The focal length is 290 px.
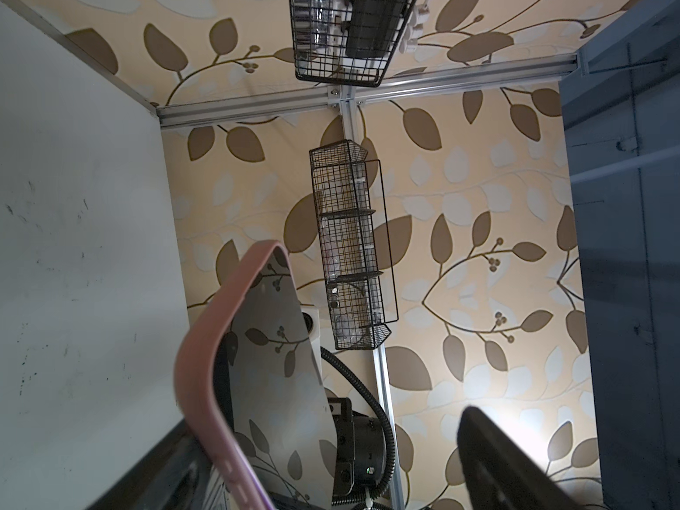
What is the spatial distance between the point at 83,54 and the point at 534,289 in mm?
970

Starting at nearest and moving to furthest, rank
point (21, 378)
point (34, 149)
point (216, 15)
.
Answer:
point (21, 378) < point (34, 149) < point (216, 15)

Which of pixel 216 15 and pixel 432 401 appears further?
pixel 432 401

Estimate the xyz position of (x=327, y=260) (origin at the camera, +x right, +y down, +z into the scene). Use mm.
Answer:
(-25, 9, 584)

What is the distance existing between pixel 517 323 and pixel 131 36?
920 millimetres

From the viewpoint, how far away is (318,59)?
0.907ft

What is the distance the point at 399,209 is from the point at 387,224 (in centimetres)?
4.3

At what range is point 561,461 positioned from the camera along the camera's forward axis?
2.390ft

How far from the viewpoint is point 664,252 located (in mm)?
2284

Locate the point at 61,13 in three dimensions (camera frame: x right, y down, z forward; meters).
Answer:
(-0.364, -0.295, 0.380)

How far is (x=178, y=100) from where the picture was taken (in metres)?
0.621

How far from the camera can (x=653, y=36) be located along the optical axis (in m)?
2.142

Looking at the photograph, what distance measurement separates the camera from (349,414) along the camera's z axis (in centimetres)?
27.9

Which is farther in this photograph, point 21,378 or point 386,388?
point 386,388

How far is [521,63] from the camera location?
26.64 inches

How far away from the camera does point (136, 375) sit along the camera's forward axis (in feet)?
1.452

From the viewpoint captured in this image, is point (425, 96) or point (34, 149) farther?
point (425, 96)

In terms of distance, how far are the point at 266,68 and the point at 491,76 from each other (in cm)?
50.8

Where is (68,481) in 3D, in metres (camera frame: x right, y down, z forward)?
(-0.298, 0.233, 0.318)

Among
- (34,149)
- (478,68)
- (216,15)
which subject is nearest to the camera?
(34,149)

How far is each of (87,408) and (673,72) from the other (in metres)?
3.511

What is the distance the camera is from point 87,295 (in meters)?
0.374

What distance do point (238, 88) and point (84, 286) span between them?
0.453 m
